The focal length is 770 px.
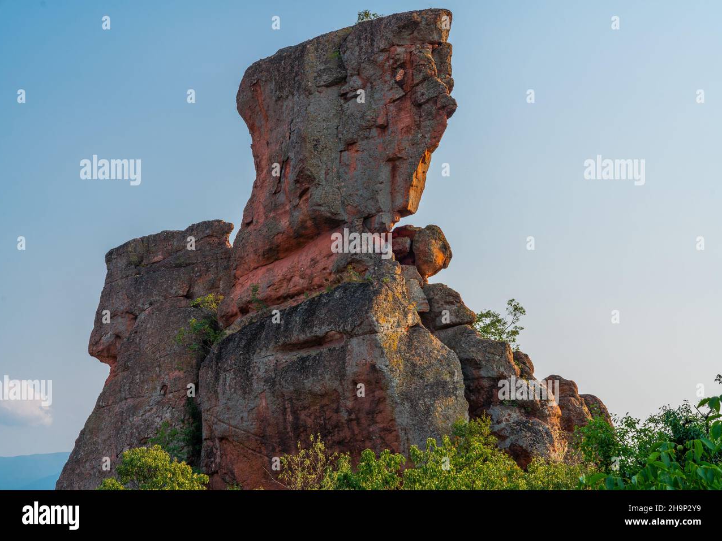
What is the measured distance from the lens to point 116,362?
40478 mm

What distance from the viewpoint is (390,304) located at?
28843 millimetres

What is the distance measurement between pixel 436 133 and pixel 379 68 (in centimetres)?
408

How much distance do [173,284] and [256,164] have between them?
25.8 feet

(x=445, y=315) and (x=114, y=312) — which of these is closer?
(x=445, y=315)

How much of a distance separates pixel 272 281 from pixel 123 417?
381 inches

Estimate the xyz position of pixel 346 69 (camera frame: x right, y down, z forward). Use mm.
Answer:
(-696, -9327, 35813)

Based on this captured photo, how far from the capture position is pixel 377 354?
2750 centimetres

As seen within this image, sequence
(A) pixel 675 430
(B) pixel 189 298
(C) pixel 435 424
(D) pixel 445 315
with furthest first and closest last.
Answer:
(B) pixel 189 298 > (D) pixel 445 315 > (C) pixel 435 424 > (A) pixel 675 430

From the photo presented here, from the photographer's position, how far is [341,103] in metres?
35.5

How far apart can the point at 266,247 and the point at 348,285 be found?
7.42 m

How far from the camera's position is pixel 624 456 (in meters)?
18.9

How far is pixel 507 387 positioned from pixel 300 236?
1175 centimetres

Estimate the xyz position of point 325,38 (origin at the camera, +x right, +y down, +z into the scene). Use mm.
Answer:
(-1718, -11091, 36876)

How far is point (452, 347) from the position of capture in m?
31.2

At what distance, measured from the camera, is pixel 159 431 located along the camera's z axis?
34.2 metres

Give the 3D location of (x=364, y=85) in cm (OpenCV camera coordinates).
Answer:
(14, -844, 3519)

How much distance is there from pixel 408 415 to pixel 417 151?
41.0 ft

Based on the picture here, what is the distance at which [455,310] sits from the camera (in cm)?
3250

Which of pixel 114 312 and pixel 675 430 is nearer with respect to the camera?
pixel 675 430

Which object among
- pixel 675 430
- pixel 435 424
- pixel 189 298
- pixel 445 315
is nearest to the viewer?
pixel 675 430

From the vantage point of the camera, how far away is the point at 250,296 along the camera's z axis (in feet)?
117
